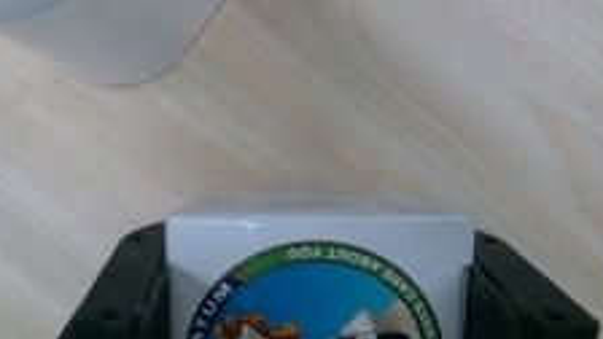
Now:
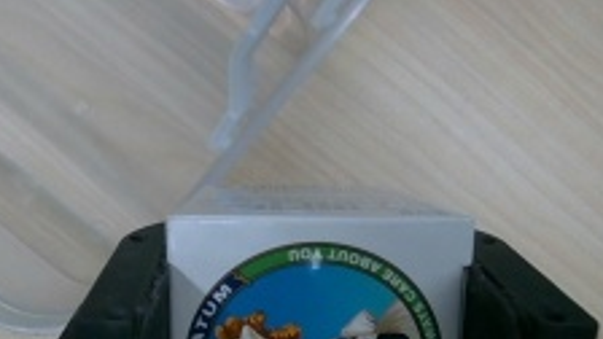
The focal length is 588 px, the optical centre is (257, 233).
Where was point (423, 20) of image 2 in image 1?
out of view
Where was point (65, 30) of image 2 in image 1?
out of view
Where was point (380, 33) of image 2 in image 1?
out of view
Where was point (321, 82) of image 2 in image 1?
out of view
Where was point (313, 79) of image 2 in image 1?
out of view
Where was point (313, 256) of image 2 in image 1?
moved
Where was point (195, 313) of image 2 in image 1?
moved
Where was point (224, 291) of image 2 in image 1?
moved
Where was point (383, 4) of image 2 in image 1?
out of view
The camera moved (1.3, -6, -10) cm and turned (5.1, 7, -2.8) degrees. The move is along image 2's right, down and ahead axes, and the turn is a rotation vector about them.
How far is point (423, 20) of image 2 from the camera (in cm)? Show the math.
Match in image 1: out of view, so can't triangulate
Depth by eye ≈ 30.2 cm
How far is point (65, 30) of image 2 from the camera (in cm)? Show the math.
Match in image 1: out of view, so can't triangulate
Depth by eye ≈ 28.6 cm
